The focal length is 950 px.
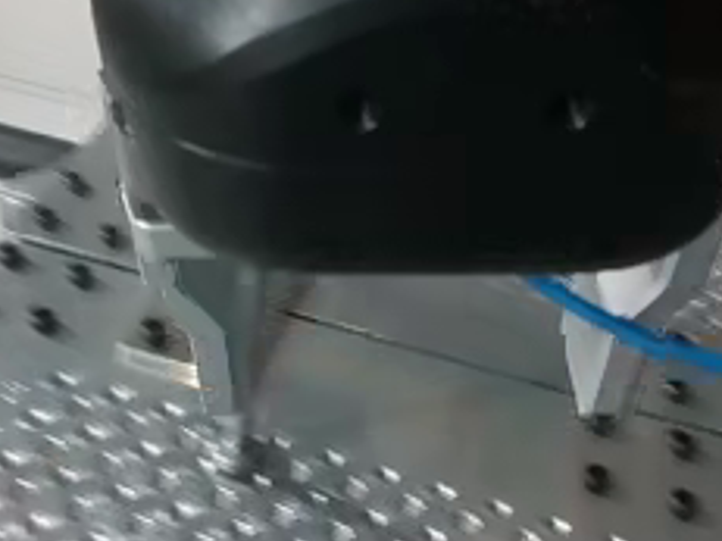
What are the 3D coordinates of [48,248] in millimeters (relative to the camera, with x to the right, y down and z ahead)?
(-131, -9, 397)

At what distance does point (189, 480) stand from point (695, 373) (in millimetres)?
214

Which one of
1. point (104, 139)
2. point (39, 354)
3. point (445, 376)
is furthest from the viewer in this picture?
point (104, 139)

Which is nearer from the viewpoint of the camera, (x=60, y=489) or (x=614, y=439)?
(x=60, y=489)

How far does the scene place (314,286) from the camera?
0.405 meters

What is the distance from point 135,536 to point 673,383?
21.9cm

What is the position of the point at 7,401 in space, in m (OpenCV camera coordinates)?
(-0.123, 0.046, 0.327)

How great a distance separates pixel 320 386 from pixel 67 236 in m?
0.133

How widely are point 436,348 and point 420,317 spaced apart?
2.0 cm

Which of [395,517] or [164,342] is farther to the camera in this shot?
[164,342]

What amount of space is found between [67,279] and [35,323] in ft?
0.103

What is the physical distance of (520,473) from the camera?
0.337 m

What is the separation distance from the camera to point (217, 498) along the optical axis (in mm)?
311

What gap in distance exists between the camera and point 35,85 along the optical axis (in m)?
1.808

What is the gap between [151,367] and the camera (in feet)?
1.151

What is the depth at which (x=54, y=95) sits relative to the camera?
180.9 cm

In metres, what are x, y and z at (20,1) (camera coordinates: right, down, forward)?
(-0.602, -0.473, 1.709)

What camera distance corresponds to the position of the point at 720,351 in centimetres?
40.8

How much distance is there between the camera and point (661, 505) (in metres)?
0.335

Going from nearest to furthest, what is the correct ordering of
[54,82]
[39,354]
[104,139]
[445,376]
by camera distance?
[39,354] < [445,376] < [104,139] < [54,82]

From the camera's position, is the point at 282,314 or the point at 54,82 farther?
the point at 54,82

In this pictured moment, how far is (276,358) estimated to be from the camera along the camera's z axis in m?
0.366

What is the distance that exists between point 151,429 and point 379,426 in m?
0.082
